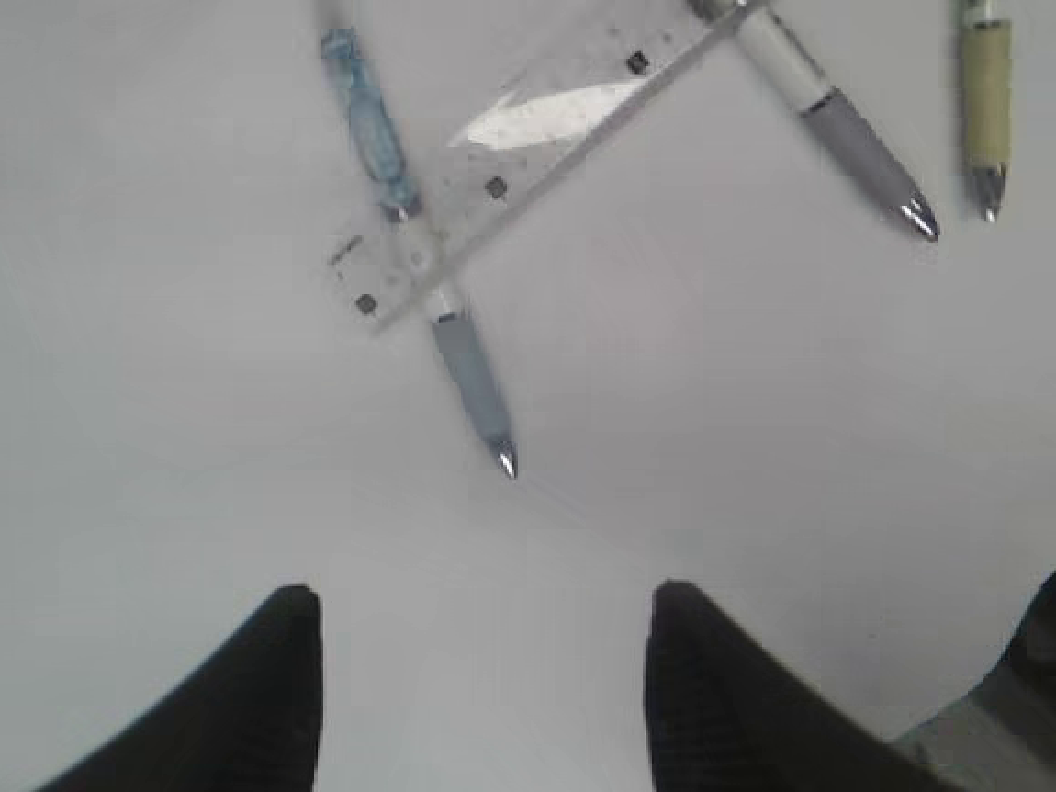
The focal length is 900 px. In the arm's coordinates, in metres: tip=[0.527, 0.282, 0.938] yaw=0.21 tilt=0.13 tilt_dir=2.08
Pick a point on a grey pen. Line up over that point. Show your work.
Grey pen: pixel (836, 125)
Where the gripper would land: (500, 390)
Gap right in the picture ≈ 0.092 m
Gap up in the picture ≈ 0.077 m
Picture right, in the arm's axes = (cos(yaw), sin(yaw)) = (cos(0.21), sin(0.21)) = (0.978, 0.208)
Picture up, in the arm's axes = (-sin(yaw), cos(yaw)) = (-0.208, 0.978)
Move = gap right × picture right + gap up × picture up = 0.092 × (0.978, 0.208) + 0.077 × (-0.208, 0.978) = (0.074, 0.094) m
New position = tip + move = (0.527, 0.282) + (0.074, 0.094) = (0.601, 0.376) m
Length of the move = √(0.074² + 0.094²) = 0.120 m
Already lined up (within 0.02 m)? 0.120 ≥ 0.02, so no
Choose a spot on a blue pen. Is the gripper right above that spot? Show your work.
Blue pen: pixel (472, 366)
Where the gripper would land: (500, 390)
Gap right in the picture ≈ -0.009 m
Gap up in the picture ≈ 0.008 m
Picture right, in the arm's axes = (cos(yaw), sin(yaw)) = (cos(0.21), sin(0.21)) = (0.978, 0.208)
Picture up, in the arm's axes = (-sin(yaw), cos(yaw)) = (-0.208, 0.978)
Move = gap right × picture right + gap up × picture up = -0.009 × (0.978, 0.208) + 0.008 × (-0.208, 0.978) = (-0.010, 0.006) m
New position = tip + move = (0.527, 0.282) + (-0.010, 0.006) = (0.517, 0.288) m
Length of the move = √((-0.010)² + 0.006²) = 0.012 m
Lined up (within 0.02 m)? 0.012 < 0.02, so yes
